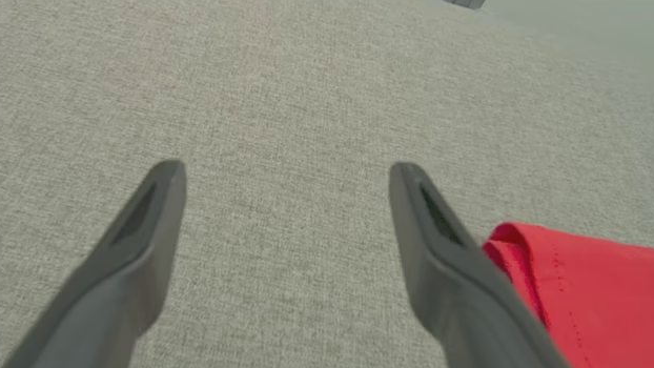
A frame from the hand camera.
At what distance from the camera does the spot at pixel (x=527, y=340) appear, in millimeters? About 72 mm.
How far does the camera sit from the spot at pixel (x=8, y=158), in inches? Close to 7.6 in.
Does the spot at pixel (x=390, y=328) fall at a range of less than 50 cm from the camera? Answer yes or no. Yes.
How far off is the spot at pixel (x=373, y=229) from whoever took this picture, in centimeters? Looks like 22.5 cm.
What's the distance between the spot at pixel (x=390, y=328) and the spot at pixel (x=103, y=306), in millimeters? Roughly 145 mm in a straight line.
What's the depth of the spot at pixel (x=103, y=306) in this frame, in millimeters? Somewhere near 70 mm.
